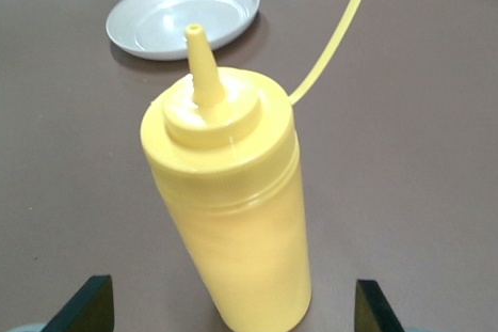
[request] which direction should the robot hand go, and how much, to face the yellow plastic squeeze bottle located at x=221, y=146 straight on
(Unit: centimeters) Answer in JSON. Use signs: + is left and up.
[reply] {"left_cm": 0.4, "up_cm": 5.9}
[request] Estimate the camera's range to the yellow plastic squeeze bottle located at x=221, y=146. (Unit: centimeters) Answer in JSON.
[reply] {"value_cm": 14.3}
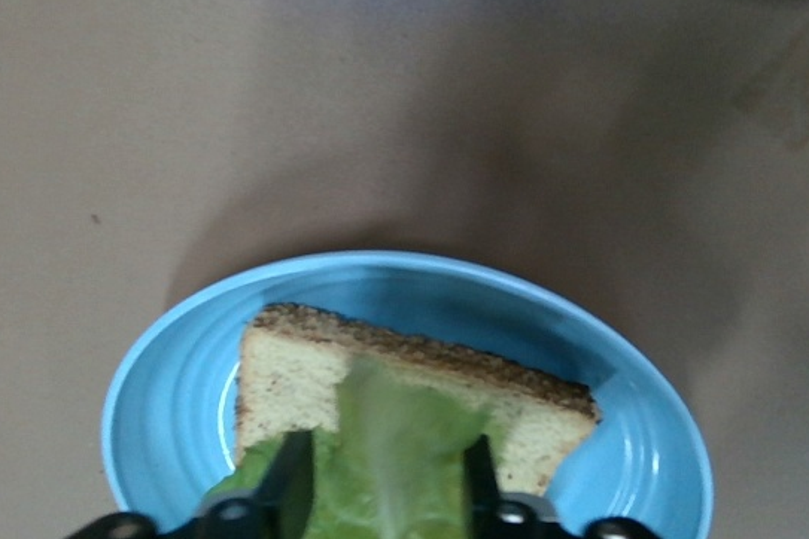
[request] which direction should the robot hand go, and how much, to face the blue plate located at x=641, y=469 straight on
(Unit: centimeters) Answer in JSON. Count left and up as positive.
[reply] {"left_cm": -8.0, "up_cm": -1.1}
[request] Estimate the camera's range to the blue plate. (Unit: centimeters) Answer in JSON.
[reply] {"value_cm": 18.5}
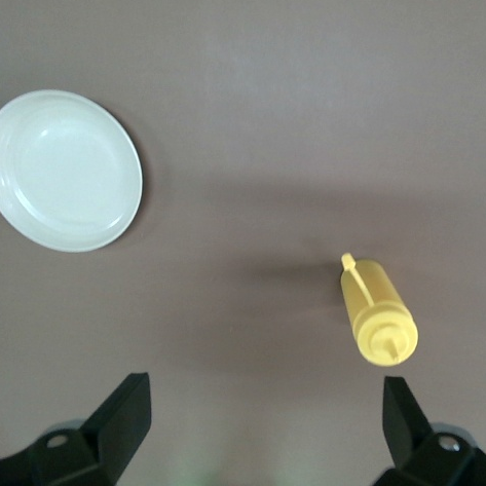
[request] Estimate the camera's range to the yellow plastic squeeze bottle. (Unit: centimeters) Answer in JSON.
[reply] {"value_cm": 39.0}
